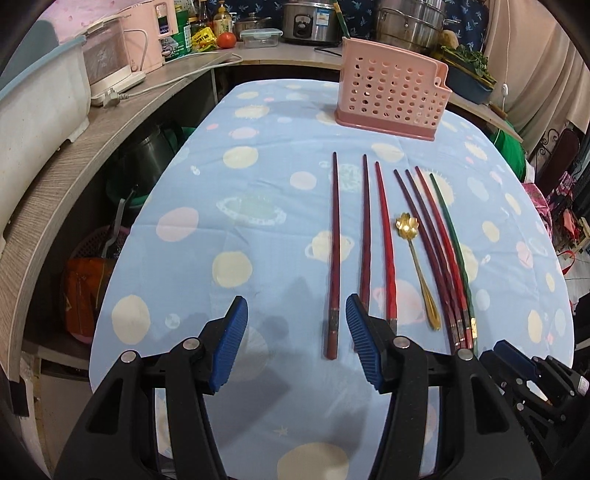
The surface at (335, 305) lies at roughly 172 millimetres from the camera.
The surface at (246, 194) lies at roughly 235 millimetres from the camera.
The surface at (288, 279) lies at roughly 185 millimetres from the camera.
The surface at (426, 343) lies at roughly 153 millimetres from the camera.
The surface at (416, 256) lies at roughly 200 millimetres from the camera.
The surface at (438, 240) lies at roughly 211 millimetres from the camera.
